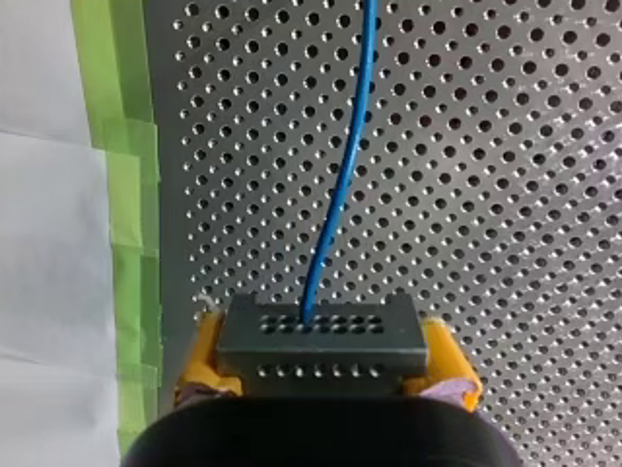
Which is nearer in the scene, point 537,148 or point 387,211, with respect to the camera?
point 537,148

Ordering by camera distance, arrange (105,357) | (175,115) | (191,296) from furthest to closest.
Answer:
(105,357) > (191,296) > (175,115)

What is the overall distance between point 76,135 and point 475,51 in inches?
11.53

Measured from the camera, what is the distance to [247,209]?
45.5cm

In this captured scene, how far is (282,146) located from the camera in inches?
16.80

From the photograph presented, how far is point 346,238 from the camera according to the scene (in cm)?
45.4

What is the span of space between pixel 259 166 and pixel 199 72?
0.254 feet

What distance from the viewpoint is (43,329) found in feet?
1.82

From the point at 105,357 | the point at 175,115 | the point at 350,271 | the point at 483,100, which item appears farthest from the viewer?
the point at 105,357

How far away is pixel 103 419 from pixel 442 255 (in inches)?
15.04

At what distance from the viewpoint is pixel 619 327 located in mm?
461

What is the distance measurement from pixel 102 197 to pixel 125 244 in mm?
43

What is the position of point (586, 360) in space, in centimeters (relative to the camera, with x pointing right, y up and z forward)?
(22.5, -10.4, 47.7)

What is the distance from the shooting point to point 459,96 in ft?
1.30

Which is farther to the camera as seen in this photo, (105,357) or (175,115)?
(105,357)

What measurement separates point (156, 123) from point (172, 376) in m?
0.24

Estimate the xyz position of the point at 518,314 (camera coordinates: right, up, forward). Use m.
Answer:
(0.165, -0.064, 0.465)

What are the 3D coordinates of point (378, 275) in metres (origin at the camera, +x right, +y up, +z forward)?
(0.054, -0.033, 0.465)

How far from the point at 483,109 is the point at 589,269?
15.1 centimetres

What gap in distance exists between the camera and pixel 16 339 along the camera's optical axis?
57.0 centimetres

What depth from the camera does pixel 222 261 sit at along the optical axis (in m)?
0.48

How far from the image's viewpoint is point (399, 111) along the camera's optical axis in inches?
15.88

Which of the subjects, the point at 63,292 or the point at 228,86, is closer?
the point at 228,86
